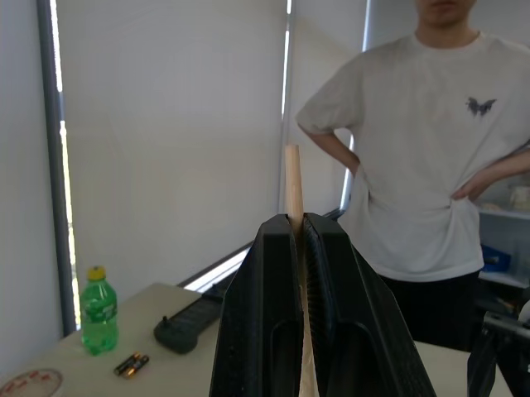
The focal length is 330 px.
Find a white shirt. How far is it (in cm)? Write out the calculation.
Location: (431, 115)
Edge pixels: (413, 35), (413, 281)
Size in pixels = 281 - 35 = 246 px
Actual size ≈ 64.3 cm
Depth = focal length * actual size / size in pixels = 330 * 64.3 / 246 = 86.3 cm
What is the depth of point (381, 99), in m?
0.873
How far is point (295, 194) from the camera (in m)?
0.104
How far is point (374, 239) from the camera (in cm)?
89.4
